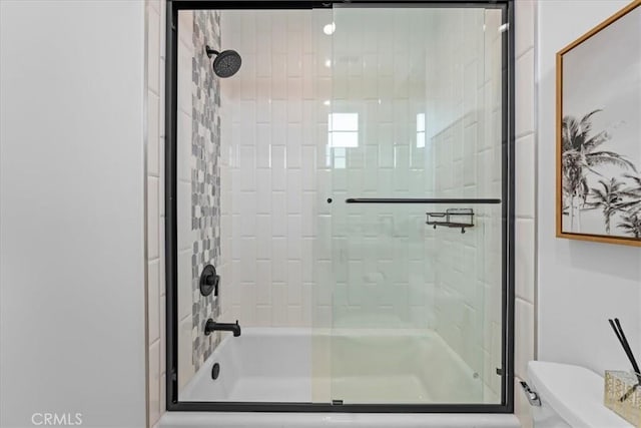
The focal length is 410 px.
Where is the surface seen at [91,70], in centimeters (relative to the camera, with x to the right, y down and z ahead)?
(-63, -39, 111)

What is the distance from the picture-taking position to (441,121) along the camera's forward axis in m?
1.41

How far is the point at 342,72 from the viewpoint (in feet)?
4.71

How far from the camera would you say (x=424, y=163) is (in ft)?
4.58

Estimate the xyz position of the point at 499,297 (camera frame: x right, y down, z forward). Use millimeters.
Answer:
(593, 276, 1350)

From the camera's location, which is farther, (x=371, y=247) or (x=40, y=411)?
(x=371, y=247)

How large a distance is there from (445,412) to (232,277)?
1387mm

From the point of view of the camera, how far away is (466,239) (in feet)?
4.68

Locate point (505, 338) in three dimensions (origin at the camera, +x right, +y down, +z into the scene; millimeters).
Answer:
(606, 407, 1334)

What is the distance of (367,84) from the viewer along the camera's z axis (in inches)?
55.6

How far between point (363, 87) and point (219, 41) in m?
1.03

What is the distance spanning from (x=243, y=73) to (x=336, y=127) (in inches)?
43.1

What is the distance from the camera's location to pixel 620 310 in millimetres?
898

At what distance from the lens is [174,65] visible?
139 cm

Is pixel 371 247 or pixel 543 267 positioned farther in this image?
pixel 371 247

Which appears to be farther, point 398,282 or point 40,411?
point 398,282

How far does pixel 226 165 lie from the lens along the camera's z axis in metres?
2.26

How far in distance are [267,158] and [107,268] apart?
4.31ft

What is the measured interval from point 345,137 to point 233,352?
1329 millimetres

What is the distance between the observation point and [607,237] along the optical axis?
896 millimetres

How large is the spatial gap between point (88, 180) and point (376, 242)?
0.91 metres
